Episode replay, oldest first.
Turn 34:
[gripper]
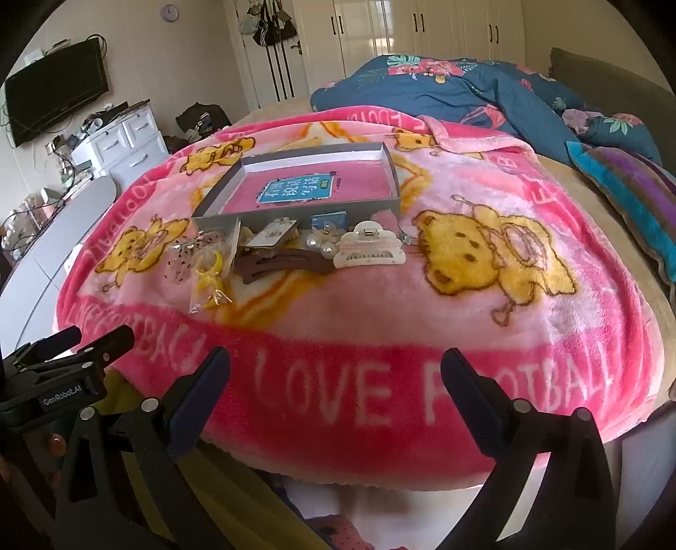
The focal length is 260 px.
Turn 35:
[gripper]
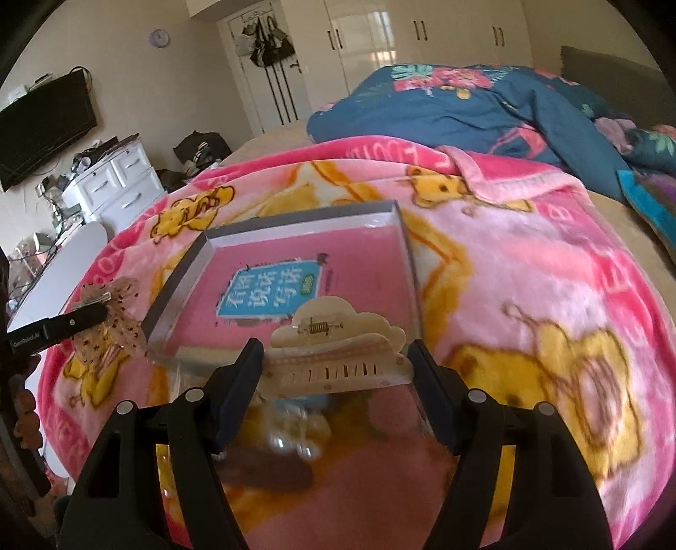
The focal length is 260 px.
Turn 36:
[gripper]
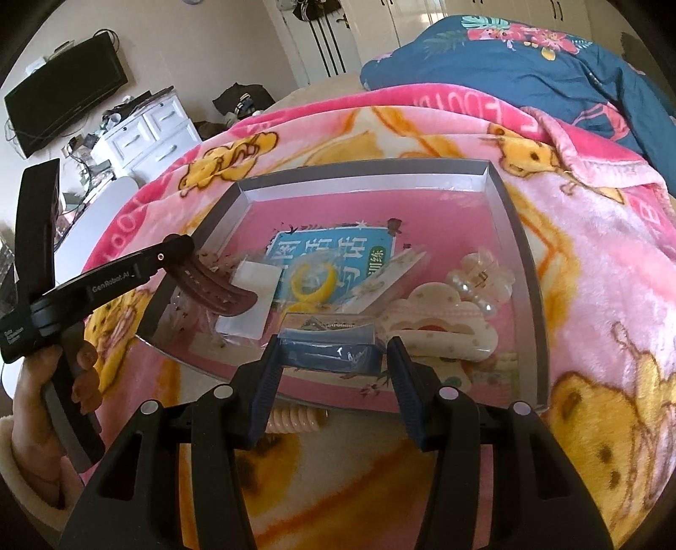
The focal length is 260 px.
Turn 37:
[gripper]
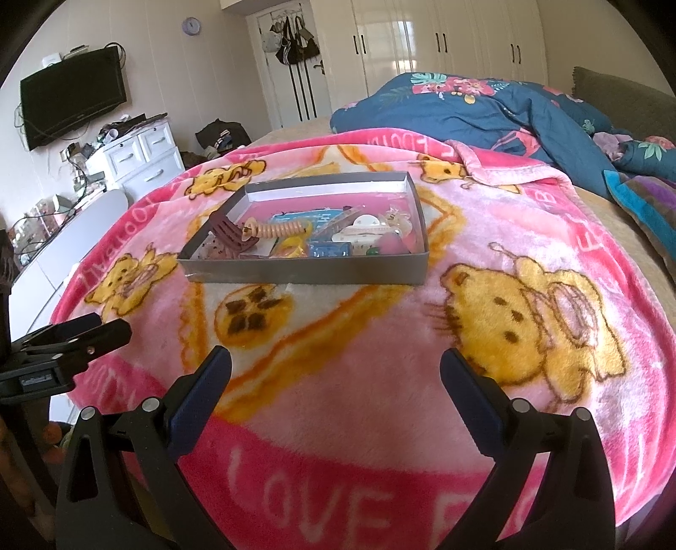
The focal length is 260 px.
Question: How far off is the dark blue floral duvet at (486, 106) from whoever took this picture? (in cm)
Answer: 43.5

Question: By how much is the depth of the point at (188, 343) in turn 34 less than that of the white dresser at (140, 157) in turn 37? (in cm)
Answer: 82.0

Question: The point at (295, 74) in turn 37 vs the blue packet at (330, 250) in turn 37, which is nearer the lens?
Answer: blue packet at (330, 250) in turn 37

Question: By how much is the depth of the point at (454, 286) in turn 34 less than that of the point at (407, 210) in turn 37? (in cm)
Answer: 12.3

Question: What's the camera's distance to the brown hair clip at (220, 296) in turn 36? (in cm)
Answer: 19.1

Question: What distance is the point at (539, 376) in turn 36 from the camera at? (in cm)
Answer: 9.7

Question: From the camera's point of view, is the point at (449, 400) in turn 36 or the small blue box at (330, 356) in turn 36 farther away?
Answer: small blue box at (330, 356) in turn 36

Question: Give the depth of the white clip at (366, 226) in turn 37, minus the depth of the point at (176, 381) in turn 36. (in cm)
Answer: 10.9

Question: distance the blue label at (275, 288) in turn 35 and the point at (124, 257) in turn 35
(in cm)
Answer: 43.1

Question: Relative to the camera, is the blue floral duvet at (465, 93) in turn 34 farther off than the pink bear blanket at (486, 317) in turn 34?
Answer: Yes.

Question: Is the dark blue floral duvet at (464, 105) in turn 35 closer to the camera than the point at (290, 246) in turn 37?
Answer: No.

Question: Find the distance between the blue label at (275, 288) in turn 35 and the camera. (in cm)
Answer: 29.4

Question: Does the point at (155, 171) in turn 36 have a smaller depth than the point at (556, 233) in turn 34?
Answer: No.

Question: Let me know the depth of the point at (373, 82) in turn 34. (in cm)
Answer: 58.1

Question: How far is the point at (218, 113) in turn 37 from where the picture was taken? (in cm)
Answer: 200.8

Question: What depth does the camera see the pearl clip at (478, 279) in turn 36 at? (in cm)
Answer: 14.3

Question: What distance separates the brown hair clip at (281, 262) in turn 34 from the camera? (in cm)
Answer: 27.3

